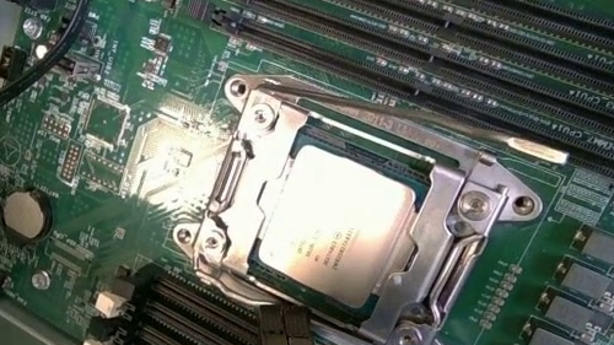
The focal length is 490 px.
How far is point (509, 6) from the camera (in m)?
0.133
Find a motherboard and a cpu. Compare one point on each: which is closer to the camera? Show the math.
Motherboard: pixel (117, 59), depth ≈ 17.6 cm
Cpu: pixel (332, 222), depth ≈ 14.9 cm
Comparison: 14.9 < 17.6
Closer: cpu
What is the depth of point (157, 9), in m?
0.169
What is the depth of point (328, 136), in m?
0.150
